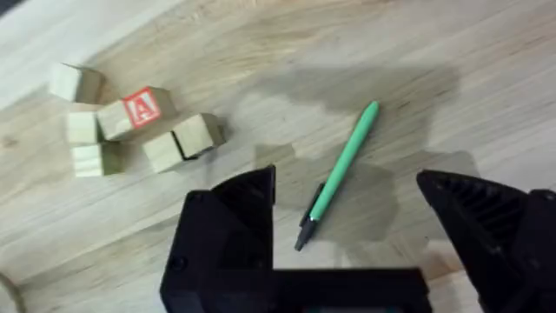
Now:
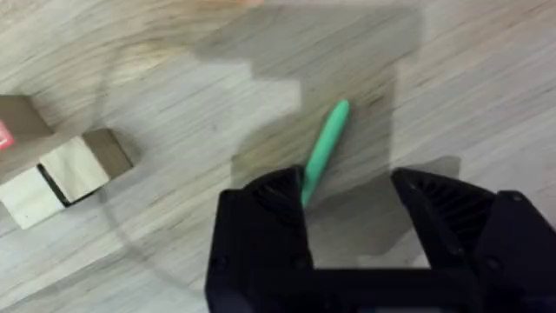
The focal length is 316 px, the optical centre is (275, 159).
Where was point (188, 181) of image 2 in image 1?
[261, 155]
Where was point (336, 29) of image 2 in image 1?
[376, 53]
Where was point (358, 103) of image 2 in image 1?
[389, 106]
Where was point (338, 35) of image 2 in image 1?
[377, 57]
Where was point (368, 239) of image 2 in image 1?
[394, 214]
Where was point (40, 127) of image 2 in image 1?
[172, 111]
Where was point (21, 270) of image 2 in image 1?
[142, 209]
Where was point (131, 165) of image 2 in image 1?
[225, 141]
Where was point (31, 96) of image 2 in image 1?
[170, 91]
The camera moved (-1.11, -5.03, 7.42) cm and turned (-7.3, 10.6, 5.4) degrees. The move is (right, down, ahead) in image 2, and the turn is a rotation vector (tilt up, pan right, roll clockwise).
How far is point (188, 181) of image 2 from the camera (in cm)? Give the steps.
Match in image 1: (261, 155)
Lens distortion: small
Corrected for the turn = (261, 155) rotated by (7.3, -10.6, -5.4) degrees = (199, 118)
Parallax in y = 118 - 181 = -63 px
Pixels from centre = 118 - 159 = -41 px
Depth = (focal length * move down - pixels from centre * move ahead) / parallax = (316 * (-5.03) - (-41) * 7.42) / (-63) = (-1589.48 - (-304.22)) / (-63) = -1285.26 / (-63) = 20.4 cm
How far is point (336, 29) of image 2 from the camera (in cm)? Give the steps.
Match in image 1: (376, 53)
Lens distortion: small
Corrected for the turn = (376, 53) rotated by (7.3, -10.6, -5.4) degrees = (306, 4)
Parallax in x = 306 - 336 = -30 px
Pixels from centre = 306 - 275 = 31 px
Depth = (focal length * move right - pixels from centre * move ahead) / parallax = (316 * (-1.11) - 31 * 7.42) / (-30) = (-350.76 - 230.02) / (-30) = -580.78 / (-30) = 19.4 cm
